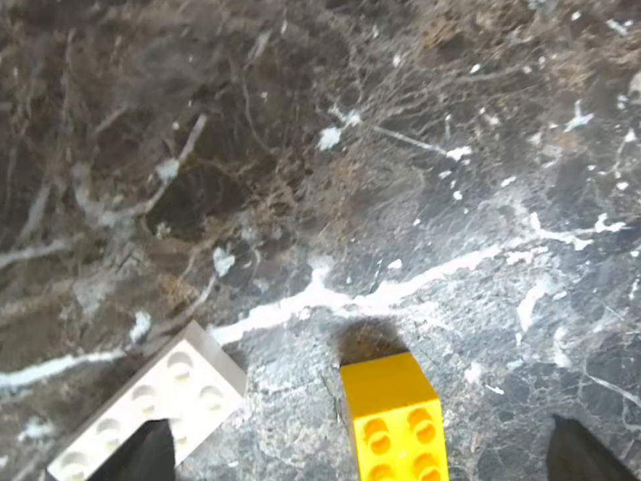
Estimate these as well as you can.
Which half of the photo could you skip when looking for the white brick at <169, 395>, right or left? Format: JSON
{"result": "right"}

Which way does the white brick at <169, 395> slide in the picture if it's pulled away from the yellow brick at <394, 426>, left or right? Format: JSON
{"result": "left"}

